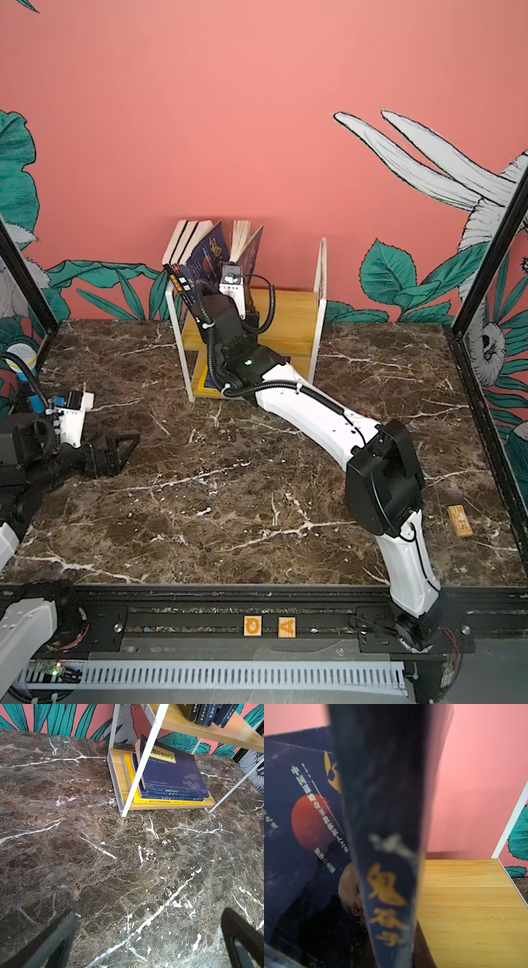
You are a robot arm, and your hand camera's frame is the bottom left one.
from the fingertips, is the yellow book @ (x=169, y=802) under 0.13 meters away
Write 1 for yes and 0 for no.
0
